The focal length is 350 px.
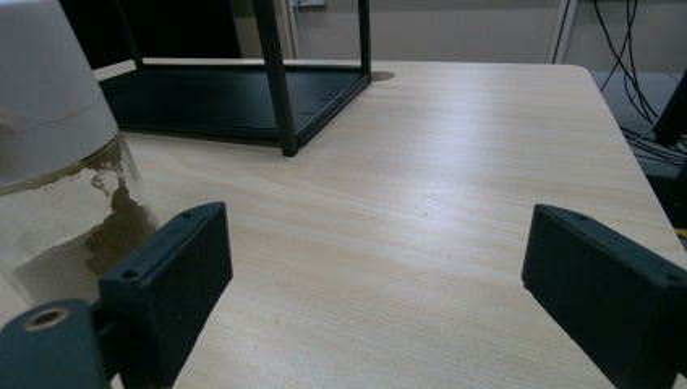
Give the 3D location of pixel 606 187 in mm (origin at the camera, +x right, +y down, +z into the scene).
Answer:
(197, -6, 260)

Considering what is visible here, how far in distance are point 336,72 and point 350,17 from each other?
3.774 feet

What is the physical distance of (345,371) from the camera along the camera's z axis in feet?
0.50

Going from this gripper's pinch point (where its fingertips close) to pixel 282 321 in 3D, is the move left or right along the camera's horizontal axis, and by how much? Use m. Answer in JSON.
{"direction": "left", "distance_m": 0.039}

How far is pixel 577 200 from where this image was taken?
249 millimetres

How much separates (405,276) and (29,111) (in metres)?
0.18

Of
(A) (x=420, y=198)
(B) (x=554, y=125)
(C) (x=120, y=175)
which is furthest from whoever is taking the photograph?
(B) (x=554, y=125)

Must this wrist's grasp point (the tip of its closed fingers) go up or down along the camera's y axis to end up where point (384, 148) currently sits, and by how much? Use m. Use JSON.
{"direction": "up", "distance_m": 0.053}

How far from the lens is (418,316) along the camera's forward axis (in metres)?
0.17

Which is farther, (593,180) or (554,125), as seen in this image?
(554,125)

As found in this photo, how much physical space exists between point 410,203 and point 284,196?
0.10m

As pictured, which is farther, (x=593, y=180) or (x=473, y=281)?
(x=593, y=180)

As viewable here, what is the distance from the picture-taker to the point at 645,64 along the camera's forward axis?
115.2 cm

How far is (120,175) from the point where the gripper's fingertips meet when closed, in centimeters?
10.5

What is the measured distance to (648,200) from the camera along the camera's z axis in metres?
0.24

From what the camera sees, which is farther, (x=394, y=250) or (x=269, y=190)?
(x=269, y=190)

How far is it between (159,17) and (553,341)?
1576mm

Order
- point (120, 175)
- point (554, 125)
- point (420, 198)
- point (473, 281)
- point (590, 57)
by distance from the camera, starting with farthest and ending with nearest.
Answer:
point (590, 57)
point (554, 125)
point (420, 198)
point (473, 281)
point (120, 175)

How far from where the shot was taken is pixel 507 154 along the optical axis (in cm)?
30.8

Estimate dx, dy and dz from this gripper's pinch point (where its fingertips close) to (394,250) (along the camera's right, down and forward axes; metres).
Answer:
(0.023, 0.025, 0.103)

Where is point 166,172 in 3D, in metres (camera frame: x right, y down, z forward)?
(-0.161, -0.021, 0.320)

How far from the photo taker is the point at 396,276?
7.80 inches

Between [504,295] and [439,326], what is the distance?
4.1cm

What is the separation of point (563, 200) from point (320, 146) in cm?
20.8

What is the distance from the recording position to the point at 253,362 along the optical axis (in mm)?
160

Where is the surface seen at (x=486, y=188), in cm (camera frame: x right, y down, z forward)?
(10.9, -0.5, 26.6)

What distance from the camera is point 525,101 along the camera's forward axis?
412 millimetres
